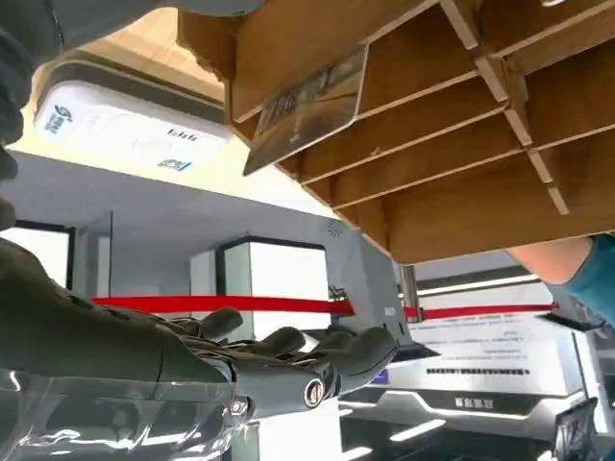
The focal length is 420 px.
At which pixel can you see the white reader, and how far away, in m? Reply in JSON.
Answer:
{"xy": [125, 131], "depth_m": 0.288}

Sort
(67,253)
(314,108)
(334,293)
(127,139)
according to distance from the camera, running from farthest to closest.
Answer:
(334,293) > (67,253) > (127,139) > (314,108)

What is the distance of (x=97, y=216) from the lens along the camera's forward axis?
2.91 metres

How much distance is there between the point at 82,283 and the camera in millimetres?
3110

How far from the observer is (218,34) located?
19.7cm

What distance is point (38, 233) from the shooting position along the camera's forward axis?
290.3 cm

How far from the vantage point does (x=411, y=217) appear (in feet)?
0.85

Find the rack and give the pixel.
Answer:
(480, 124)

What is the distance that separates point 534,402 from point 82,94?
8547 millimetres

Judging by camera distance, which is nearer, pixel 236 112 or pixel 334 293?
pixel 236 112

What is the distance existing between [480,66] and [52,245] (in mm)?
3418

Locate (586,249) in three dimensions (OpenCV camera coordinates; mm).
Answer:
(443, 30, 669)

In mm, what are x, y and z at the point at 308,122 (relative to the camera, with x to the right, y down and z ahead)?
(0, -38, 146)

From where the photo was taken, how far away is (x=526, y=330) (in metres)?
7.37

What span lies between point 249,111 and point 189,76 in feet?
0.45

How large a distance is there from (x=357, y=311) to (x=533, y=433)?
24.210 feet

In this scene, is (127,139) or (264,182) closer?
(127,139)

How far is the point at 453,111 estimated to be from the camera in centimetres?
17.3

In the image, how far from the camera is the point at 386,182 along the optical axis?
21.4cm
